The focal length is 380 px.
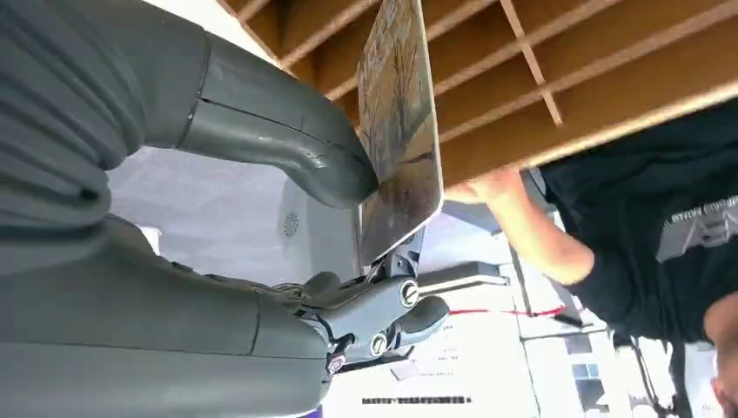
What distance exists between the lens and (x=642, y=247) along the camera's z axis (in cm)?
72.5

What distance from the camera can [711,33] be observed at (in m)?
0.159

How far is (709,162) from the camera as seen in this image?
2.234ft

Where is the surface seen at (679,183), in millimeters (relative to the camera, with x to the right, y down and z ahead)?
(586, -53, 704)

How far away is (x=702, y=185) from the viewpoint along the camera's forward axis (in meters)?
0.689

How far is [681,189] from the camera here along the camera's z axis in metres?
0.704

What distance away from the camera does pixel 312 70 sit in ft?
0.642

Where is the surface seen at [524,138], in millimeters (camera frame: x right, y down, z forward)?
(82, -39, 199)

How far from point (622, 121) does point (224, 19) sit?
0.732 ft

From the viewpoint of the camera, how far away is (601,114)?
180 mm

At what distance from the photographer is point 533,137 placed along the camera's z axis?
0.645 ft

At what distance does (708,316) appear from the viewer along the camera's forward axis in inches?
26.59

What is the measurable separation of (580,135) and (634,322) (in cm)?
73.7

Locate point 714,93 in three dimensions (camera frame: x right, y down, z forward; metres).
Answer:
(0.149, -0.051, 0.161)
